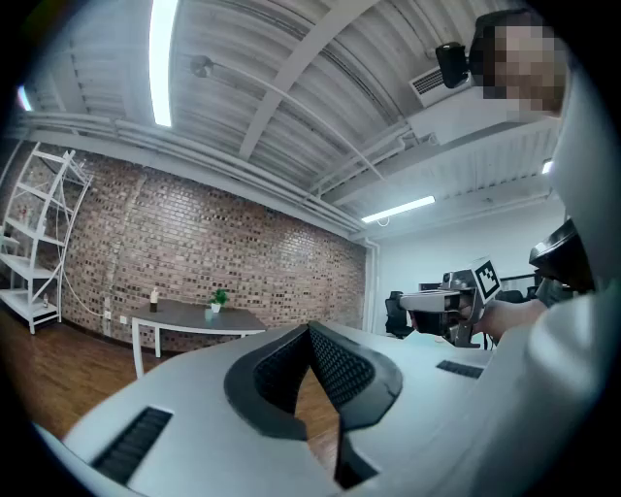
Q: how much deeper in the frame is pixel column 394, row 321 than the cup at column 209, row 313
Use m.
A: approximately 1.43 m
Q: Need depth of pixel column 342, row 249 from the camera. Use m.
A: approximately 3.34 m
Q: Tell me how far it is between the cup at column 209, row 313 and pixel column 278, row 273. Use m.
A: approximately 1.25 m
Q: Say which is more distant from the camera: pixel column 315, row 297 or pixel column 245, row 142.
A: pixel column 315, row 297
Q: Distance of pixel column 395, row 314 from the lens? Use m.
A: approximately 2.59 m
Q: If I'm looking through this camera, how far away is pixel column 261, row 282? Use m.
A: approximately 2.09 m
